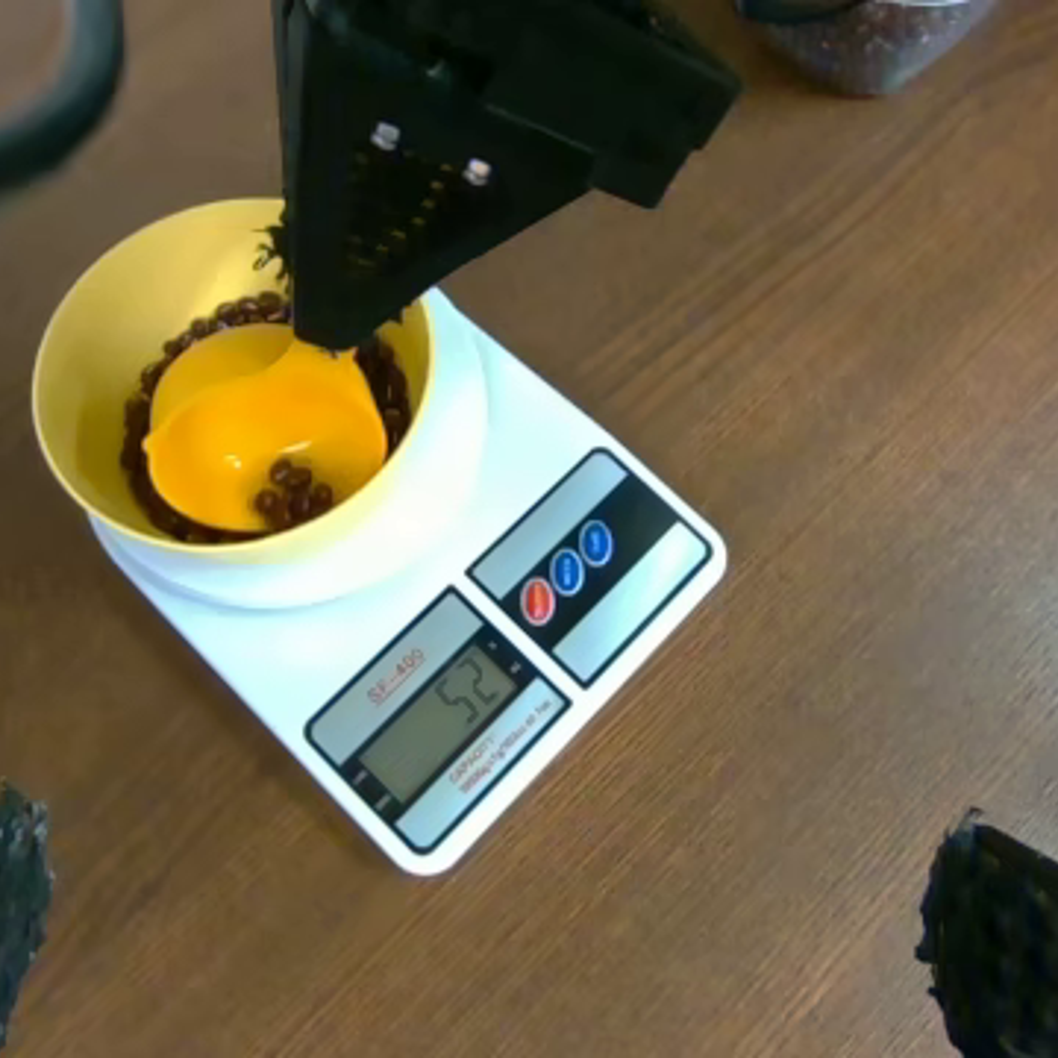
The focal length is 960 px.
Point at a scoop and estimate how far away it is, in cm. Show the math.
Pixel: (242, 415)
Opposite edges: (147, 467), (366, 383)
Size in pixels = sqrt((366 - 147)^2 + (467 - 383)^2) = 235 px
True size: about 6.4 cm
Depth = focal length * true size / size in pixels = 960 * 6.4 / 235 = 26.1 cm
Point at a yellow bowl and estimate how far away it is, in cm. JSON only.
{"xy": [177, 268], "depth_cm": 31.2}
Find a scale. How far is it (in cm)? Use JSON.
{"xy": [424, 686], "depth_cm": 30.8}
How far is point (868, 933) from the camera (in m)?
0.295
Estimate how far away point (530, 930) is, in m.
0.297
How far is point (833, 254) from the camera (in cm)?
39.7
